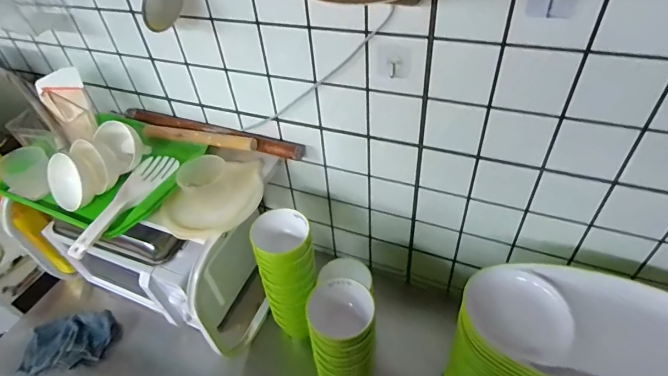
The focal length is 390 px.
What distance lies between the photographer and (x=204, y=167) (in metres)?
0.754

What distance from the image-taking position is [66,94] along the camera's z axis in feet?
2.821

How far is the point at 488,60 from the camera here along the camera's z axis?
0.647m

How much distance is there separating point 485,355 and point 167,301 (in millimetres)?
638

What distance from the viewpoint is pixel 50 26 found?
2.986 ft

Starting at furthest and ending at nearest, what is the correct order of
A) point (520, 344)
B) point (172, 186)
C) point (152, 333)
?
point (152, 333) → point (172, 186) → point (520, 344)

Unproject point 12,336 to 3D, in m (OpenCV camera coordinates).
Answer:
(-0.848, 0.390, 1.014)

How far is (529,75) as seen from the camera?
56.4cm

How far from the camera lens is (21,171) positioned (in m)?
0.808

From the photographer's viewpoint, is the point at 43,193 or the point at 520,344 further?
the point at 43,193

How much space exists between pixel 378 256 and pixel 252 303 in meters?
0.353

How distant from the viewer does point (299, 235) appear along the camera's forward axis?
0.751 meters

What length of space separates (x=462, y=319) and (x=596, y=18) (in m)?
0.465

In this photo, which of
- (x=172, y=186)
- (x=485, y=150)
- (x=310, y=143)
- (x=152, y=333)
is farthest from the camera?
(x=152, y=333)

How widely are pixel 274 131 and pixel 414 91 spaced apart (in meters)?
0.335

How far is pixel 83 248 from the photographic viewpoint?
67.7cm

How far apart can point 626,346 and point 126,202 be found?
839 mm

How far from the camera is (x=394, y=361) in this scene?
1061mm

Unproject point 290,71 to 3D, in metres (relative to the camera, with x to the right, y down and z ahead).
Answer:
(-0.082, -0.218, 0.726)

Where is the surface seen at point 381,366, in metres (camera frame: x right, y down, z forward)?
(0.128, 0.489, 1.081)

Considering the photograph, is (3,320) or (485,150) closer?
(485,150)

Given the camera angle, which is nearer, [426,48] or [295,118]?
[426,48]

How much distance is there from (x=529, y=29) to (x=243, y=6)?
0.457 m
